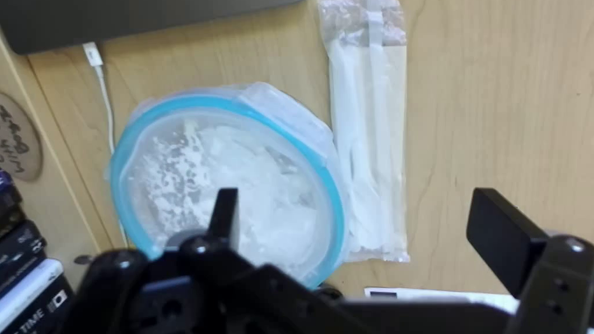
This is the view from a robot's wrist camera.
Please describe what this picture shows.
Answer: A black gripper is positioned above a light wooden surface holding a round container with a translucent, blue-rimmed lid, a clear packet of white items, a white cable and part of a dark flat object.
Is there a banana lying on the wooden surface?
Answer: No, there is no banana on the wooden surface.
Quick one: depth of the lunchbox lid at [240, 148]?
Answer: 25.6 centimetres
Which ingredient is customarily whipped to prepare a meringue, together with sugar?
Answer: Egg whites.
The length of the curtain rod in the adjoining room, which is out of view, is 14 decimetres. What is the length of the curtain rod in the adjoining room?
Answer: The curtain rod is 14 decimetres long.
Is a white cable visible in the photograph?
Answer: Yes, it is.
